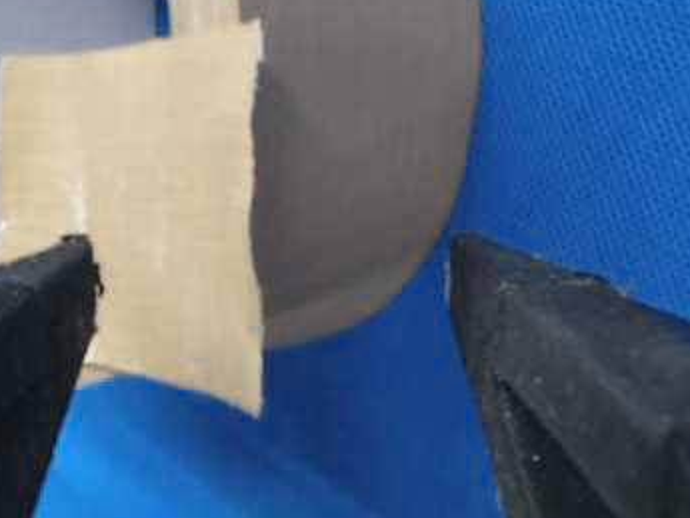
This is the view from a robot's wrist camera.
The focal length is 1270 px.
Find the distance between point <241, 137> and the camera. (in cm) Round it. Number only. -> 16
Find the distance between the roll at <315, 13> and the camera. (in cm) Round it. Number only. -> 17
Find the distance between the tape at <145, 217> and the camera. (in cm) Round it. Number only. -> 18
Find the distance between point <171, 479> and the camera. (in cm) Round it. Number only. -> 26
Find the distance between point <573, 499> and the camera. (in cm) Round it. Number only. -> 12
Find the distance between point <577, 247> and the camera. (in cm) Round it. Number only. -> 18
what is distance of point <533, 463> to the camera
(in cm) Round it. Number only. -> 13
